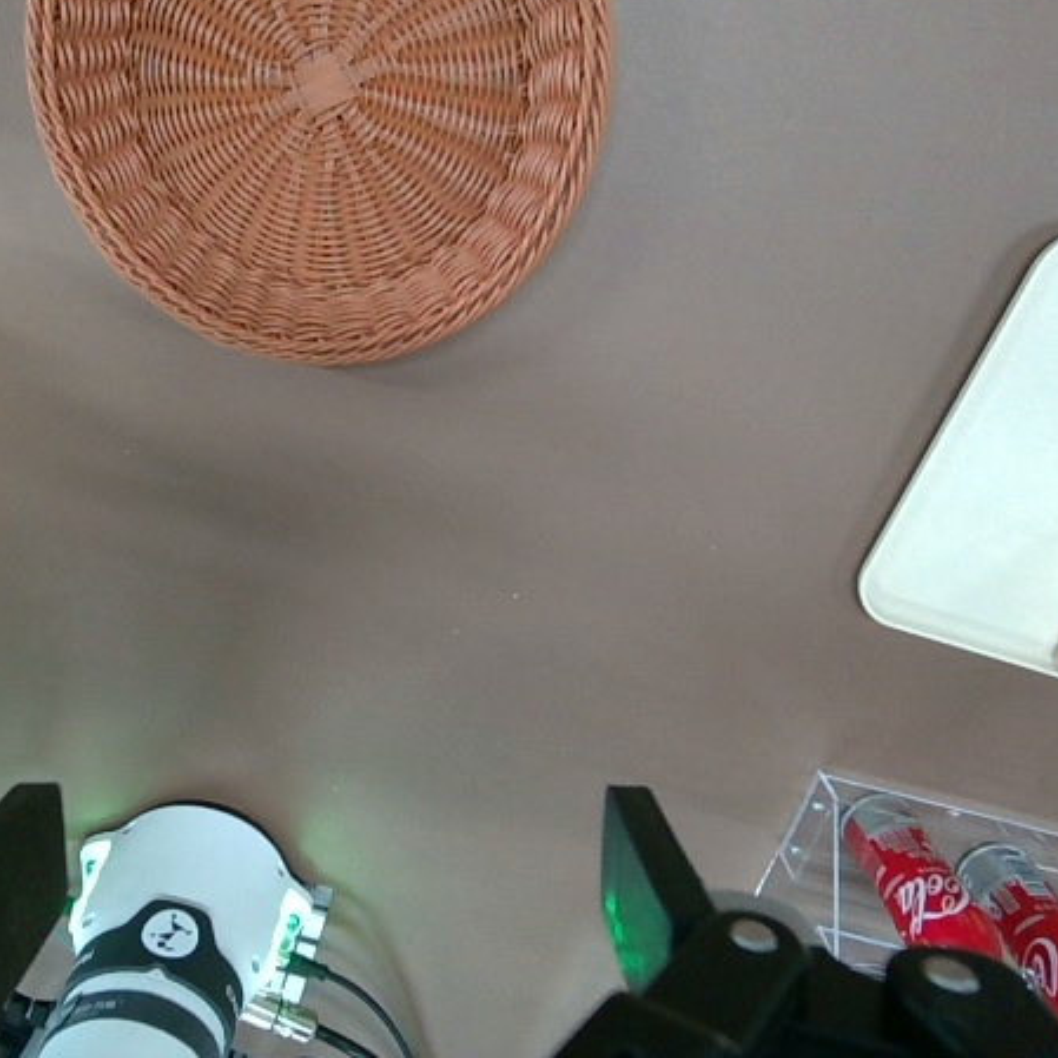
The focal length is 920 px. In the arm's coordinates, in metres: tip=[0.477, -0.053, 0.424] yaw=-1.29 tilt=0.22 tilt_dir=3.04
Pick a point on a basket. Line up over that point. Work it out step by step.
Basket: at (321, 137)
Going straight down, the gripper lands at: (440, 342)
Offset right in the image ≈ -0.066 m
Offset up in the image ≈ 0.117 m
Image right, in the arm's axes = (cos(yaw), sin(yaw)) = (cos(-1.29), sin(-1.29)) = (0.277, -0.961)
Image up, in the arm's axes = (-sin(yaw), cos(yaw)) = (0.961, 0.277)
Move = offset right * image right + offset up * image up = -0.066 * (0.277, -0.961) + 0.117 * (0.961, 0.277) = (0.094, 0.096) m
New position = tip + move = (0.477, -0.053) + (0.094, 0.096) = (0.571, 0.043) m
Length of the move = sqrt(0.094^2 + 0.096^2) = 0.134 m
Lined up before moving (within 0.02 m)? 0.134 >= 0.02, so no
